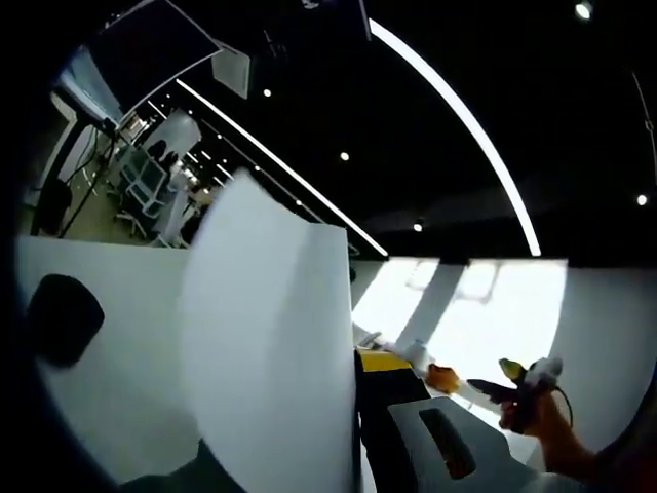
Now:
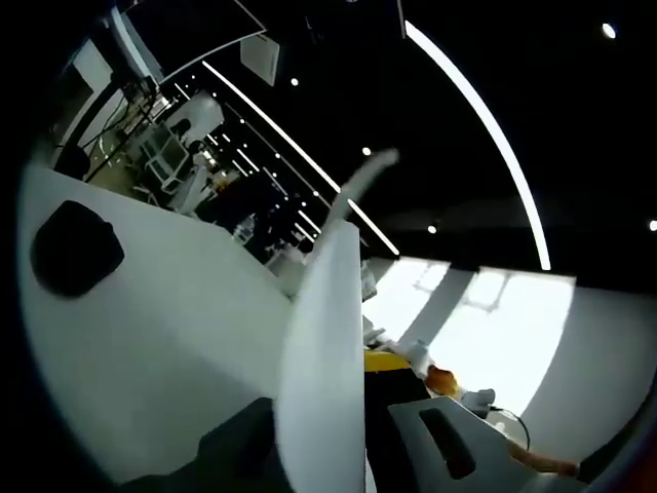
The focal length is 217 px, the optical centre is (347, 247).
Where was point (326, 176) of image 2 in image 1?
[308, 184]
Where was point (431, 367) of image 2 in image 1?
[431, 365]
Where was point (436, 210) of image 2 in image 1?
[420, 207]
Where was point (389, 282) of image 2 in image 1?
[380, 284]
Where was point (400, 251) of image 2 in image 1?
[389, 251]
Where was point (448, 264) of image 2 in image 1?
[437, 260]
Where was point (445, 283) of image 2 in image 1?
[436, 280]
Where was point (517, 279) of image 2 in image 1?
[509, 268]
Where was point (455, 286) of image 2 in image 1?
[447, 281]
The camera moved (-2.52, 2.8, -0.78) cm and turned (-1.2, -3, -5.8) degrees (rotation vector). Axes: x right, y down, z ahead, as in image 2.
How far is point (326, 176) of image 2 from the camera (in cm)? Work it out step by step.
Match in image 1: (308, 184)
Lens distortion: small
Without the rotation = (308, 184) rotated by (1.2, 3, 5.8) degrees = (326, 176)
Parallax in x = 326 - 326 = 0 px, too small to triangulate
Depth by eye ~ 429.3 cm
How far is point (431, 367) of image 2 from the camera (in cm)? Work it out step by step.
Match in image 1: (431, 365)
Lens distortion: too large to triangulate
Depth by eye ~ 149.2 cm
